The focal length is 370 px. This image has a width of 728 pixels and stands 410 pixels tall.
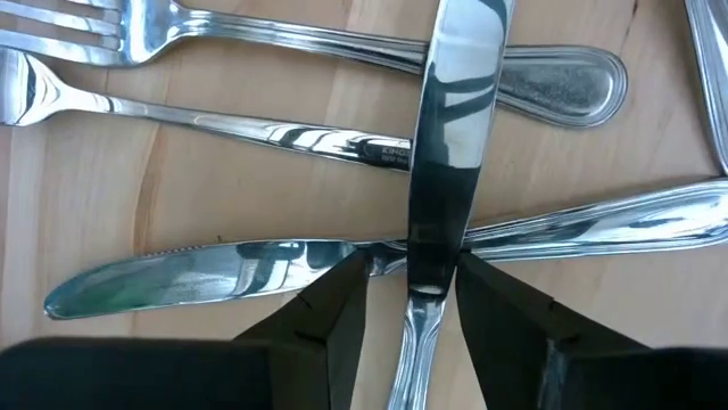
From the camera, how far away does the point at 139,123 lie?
0.343ft

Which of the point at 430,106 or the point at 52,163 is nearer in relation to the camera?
the point at 430,106

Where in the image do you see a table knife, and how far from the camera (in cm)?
(454, 126), 8.8 cm

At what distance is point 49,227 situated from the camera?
114 mm

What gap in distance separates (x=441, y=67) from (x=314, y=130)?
0.121 feet

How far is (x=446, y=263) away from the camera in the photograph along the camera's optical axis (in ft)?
0.325

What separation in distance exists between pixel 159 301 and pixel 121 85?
6.4 centimetres

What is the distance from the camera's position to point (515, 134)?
0.318ft

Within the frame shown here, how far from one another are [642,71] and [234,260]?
120mm

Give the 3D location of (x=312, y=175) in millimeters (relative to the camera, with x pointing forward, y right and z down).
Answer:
(104, -16, -9)

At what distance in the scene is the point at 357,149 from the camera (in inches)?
3.96

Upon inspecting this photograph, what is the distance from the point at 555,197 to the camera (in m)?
0.099

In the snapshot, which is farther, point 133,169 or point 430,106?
point 133,169

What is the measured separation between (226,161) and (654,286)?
126 mm

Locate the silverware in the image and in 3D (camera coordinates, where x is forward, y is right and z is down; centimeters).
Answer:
(340, 144), at (10.1, -0.7, -1.8)

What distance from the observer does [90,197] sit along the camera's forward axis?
111mm

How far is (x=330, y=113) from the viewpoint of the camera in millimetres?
100

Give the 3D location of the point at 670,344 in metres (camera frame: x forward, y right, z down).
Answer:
(0.105, 0.087, 0.039)
